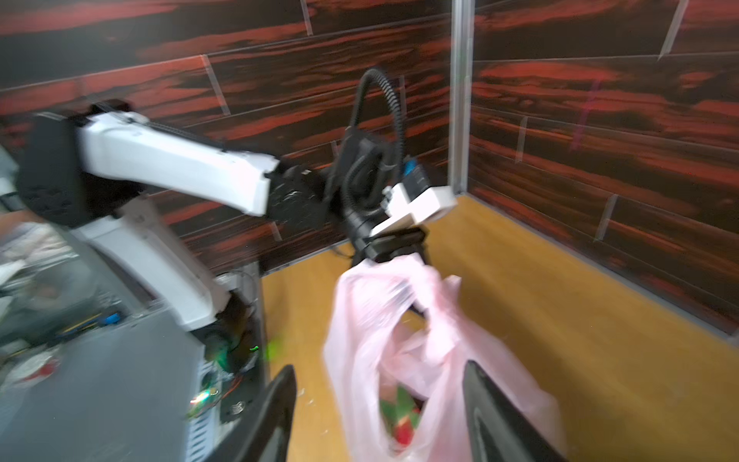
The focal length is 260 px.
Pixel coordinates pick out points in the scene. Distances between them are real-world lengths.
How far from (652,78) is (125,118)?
73.8cm

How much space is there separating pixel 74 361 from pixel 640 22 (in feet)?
4.07

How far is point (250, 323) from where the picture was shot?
583 mm

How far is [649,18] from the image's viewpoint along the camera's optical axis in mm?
394

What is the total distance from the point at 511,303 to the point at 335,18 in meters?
0.71

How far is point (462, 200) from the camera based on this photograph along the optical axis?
87.9 cm

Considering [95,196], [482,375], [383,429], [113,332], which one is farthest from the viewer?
[113,332]

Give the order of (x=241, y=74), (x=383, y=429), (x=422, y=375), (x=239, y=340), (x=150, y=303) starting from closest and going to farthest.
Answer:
(x=383, y=429)
(x=422, y=375)
(x=239, y=340)
(x=241, y=74)
(x=150, y=303)

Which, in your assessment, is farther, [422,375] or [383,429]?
[422,375]

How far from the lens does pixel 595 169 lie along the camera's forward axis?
53.3 cm

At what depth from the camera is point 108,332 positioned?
626 mm

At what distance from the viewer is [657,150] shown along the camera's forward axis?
1.429ft

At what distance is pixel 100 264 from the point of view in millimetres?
585

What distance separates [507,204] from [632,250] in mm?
315

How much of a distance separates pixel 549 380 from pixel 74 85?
96.0 centimetres

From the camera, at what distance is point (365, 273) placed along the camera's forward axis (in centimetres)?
26.1

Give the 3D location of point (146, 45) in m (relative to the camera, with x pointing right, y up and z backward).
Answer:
(-0.442, 0.325, -0.493)

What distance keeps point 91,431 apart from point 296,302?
38.6 cm

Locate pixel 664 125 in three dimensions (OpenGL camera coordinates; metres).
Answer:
(0.463, 0.156, -0.418)

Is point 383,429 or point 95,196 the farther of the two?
point 95,196

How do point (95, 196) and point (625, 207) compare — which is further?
point (625, 207)

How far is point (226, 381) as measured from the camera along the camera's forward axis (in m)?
0.48

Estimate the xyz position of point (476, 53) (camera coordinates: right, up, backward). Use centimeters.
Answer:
(27.5, 45.5, -72.1)
